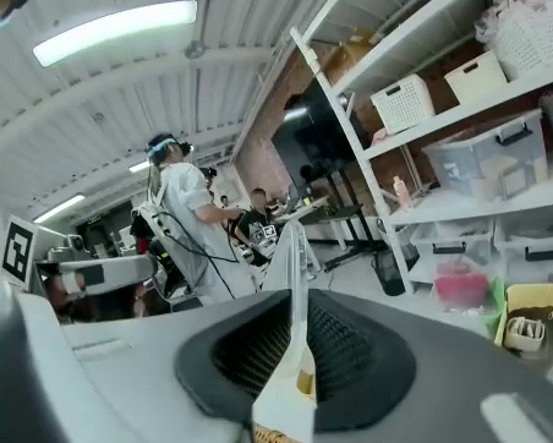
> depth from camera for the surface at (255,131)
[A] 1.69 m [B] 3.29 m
B
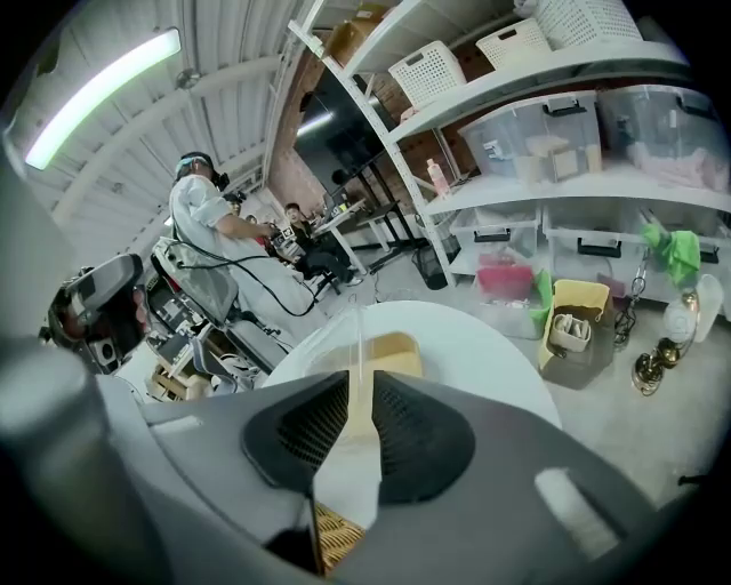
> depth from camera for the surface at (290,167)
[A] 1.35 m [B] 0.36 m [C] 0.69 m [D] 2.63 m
D
